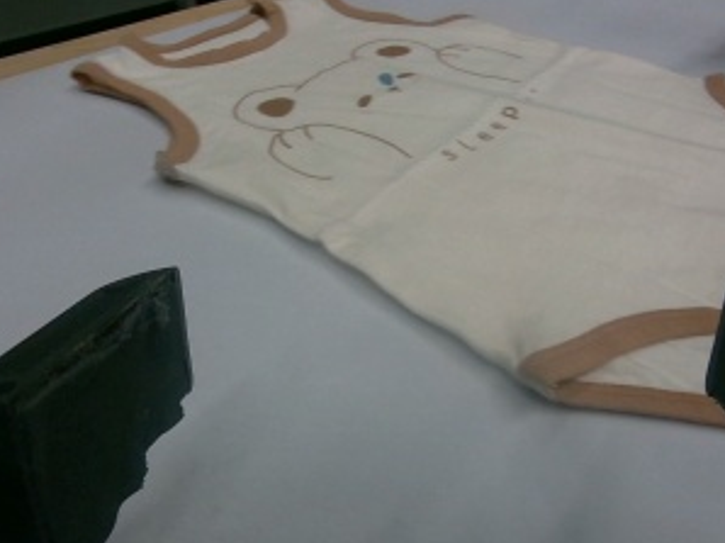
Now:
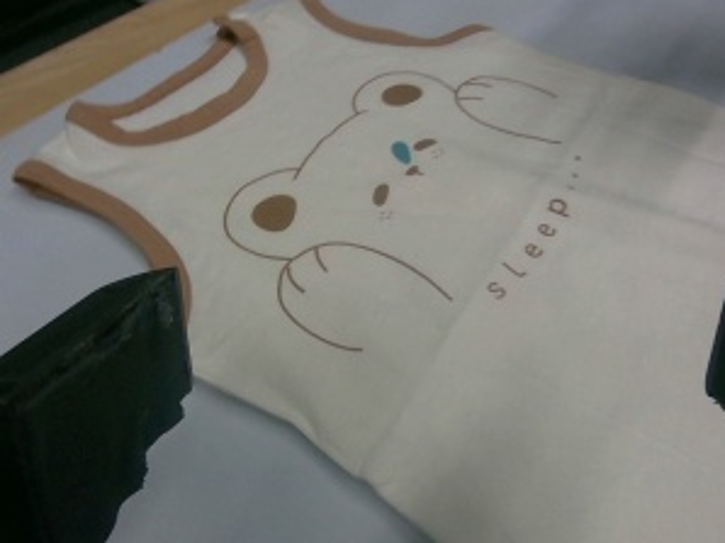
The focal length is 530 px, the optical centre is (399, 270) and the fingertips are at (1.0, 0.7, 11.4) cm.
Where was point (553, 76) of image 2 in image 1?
[521, 46]
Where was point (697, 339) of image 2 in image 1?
[614, 191]
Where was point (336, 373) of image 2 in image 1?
[307, 189]
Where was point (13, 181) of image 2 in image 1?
[73, 75]
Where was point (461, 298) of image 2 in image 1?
[418, 157]
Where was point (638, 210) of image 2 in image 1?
[579, 119]
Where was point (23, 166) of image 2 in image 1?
[81, 65]
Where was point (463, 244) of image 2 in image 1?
[427, 130]
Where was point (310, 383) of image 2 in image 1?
[284, 193]
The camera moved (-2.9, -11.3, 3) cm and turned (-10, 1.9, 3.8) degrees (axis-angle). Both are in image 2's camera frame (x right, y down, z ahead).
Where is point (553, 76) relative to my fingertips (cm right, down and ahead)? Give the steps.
Match in image 1: (521, 46)
Lens distortion: small
With the camera's turn undone = (521, 46) rotated by (10, -1.9, -3.8) degrees = (494, -79)
Disparity in y = -79 - 76 = -155 px
Pixels from centre = -79 - 270 = -349 px
Depth = (focal length * move down - pixels from centre * move ahead) / disparity = (530 * (-11.3) - (-349) * 3) / (-155) = (-5989 - (-1047)) / (-155) = -4942 / (-155) = 31.9 cm
Right of the camera = (x - centre x) * depth / focal length = (553 - 399) * 31.9 / 530 = 9.3 cm
Down from the camera = (y - centre y) * depth / focal length = (76 - 270) * 31.9 / 530 = -11.7 cm
From the fingertips = (right, down, depth) - fingertips = (9.3, -11.7, 31.9) - (1.0, 0.7, 11.4) = (8.3, -12.4, 20.5) cm
Between the fingers? no
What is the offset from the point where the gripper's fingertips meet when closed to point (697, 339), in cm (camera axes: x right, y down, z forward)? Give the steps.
Match in image 1: (614, 191)
Lens distortion: small
With the camera's turn undone = (614, 191) rotated by (10, -1.9, -3.8) degrees = (594, 80)
Disparity in y = 80 - 339 = -259 px
Pixels from centre = 80 - 270 = -190 px
Depth = (focal length * move down - pixels from centre * move ahead) / disparity = (530 * (-11.3) - (-190) * 3) / (-259) = (-5989 - (-570)) / (-259) = -5419 / (-259) = 20.9 cm
Right of the camera = (x - centre x) * depth / focal length = (697 - 399) * 20.9 / 530 = 11.8 cm
Down from the camera = (y - centre y) * depth / focal length = (339 - 270) * 20.9 / 530 = 2.7 cm
From the fingertips = (right, down, depth) - fingertips = (11.8, 2.7, 20.9) - (1.0, 0.7, 11.4) = (10.8, 2.0, 9.5) cm
Between the fingers? no
